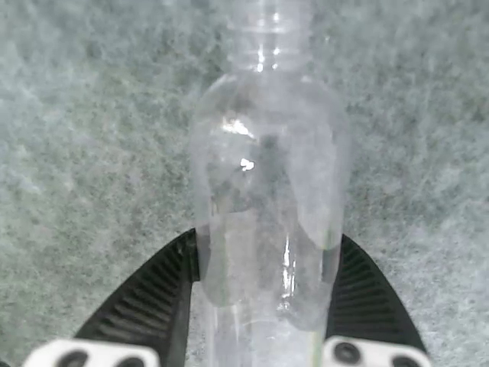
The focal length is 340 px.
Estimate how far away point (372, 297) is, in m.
0.094
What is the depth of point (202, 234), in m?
0.120
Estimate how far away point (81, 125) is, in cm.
11.1
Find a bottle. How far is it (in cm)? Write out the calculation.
Position in the image: (270, 135)
Edge pixels: (194, 183), (346, 183)
Size in pixels = 346 - 194 = 152 px
Physical size ≈ 5.1 cm
Depth = focal length * physical size / size in pixels = 340 * 5.1 / 152 = 11.4 cm
